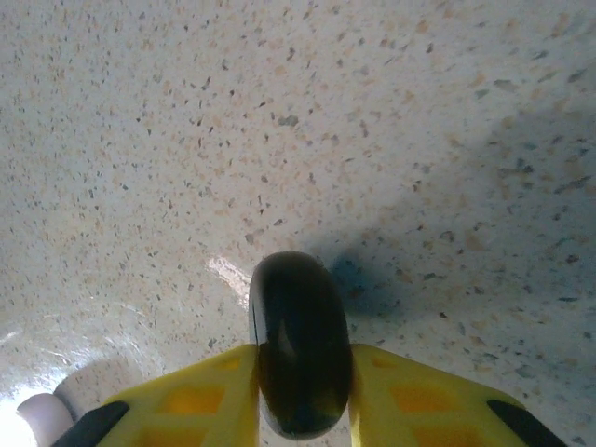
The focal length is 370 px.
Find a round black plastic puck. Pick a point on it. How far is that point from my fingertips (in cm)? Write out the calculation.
Where the fingertips would meet: pixel (304, 362), depth ≈ 9.3 cm
Round black plastic puck: pixel (300, 345), depth ≈ 8.1 cm
Forward = object depth − fingertip depth = 8.1 − 9.3 = -1.2 cm
Right of the fingertips ≈ -0.1 cm
Down from the fingertips ≈ -0.8 cm
Distance = √(forward² + right² + down²) = √((-1.2)² + (-0.1)² + (-0.8)²) = 1.4 cm
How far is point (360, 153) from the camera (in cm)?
10.8
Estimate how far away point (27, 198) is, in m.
0.216
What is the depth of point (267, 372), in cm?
8.4
